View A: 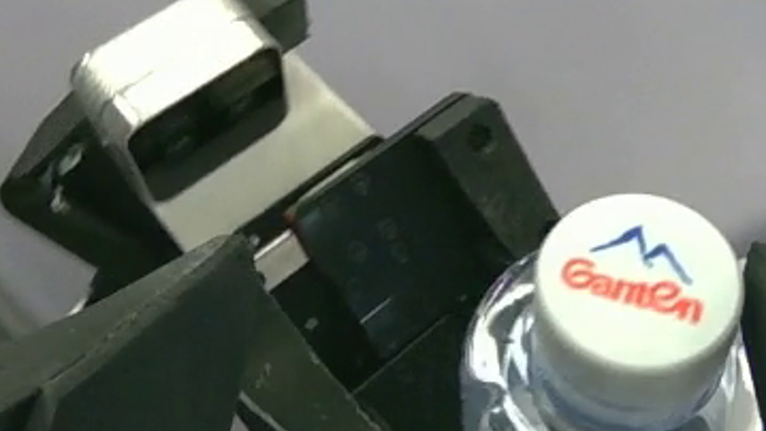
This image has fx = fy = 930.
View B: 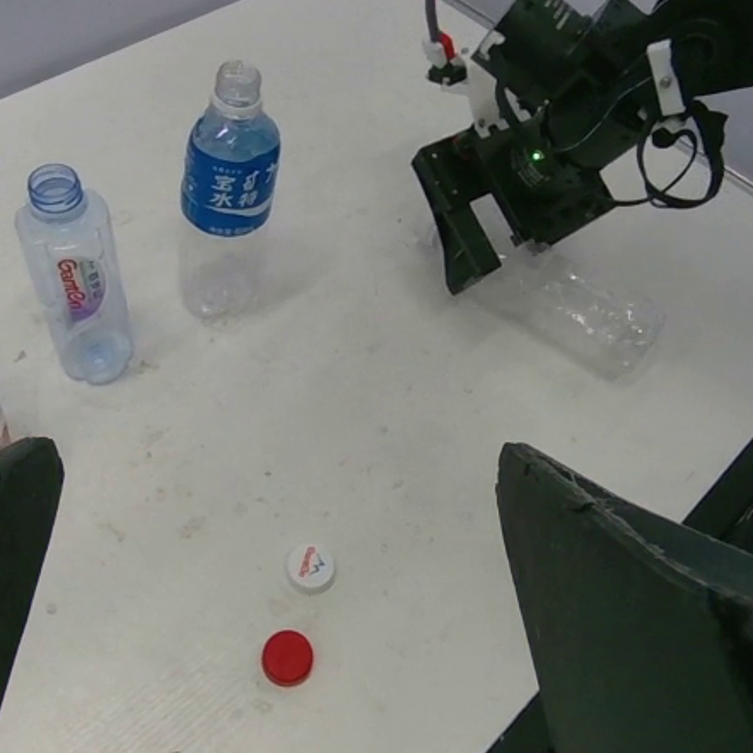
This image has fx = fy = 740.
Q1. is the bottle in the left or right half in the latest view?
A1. left

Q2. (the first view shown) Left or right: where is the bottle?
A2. right

